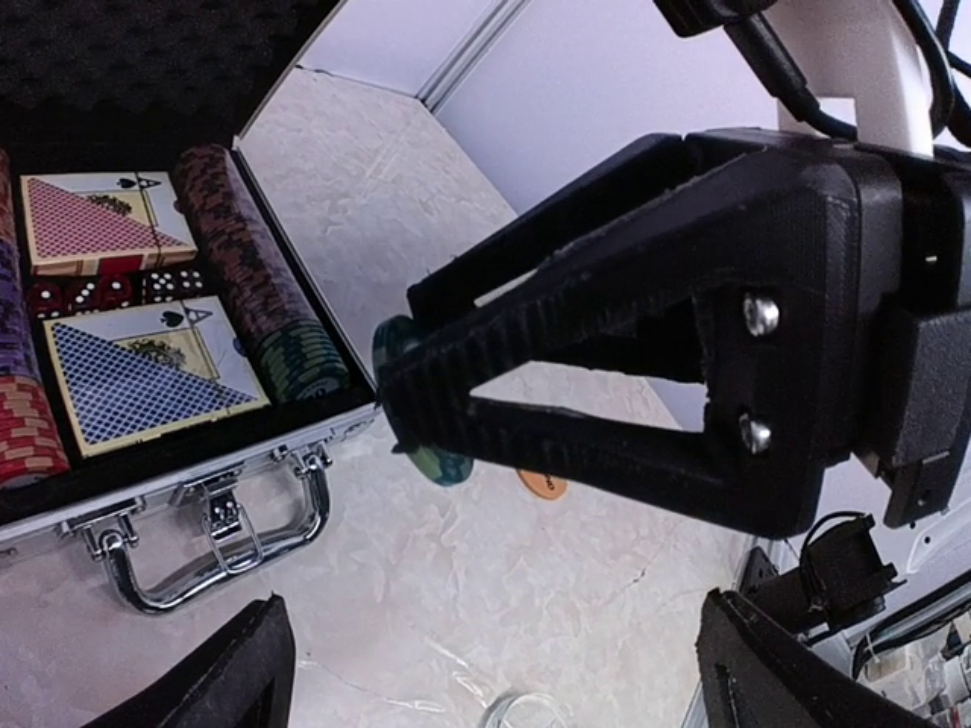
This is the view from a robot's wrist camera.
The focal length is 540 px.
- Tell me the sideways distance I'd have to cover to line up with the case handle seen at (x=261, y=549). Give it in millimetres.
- 91 millimetres left
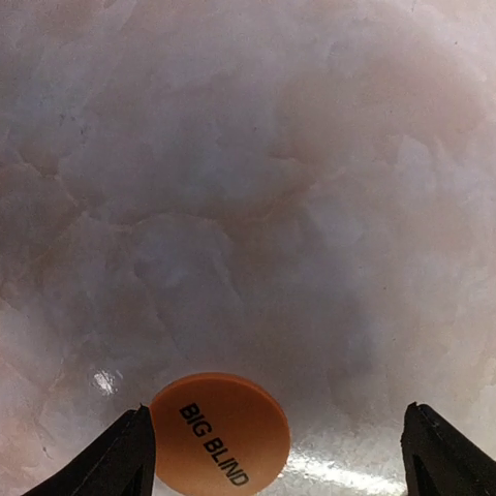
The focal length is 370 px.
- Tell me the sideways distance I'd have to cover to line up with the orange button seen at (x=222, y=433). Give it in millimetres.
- 17 millimetres left
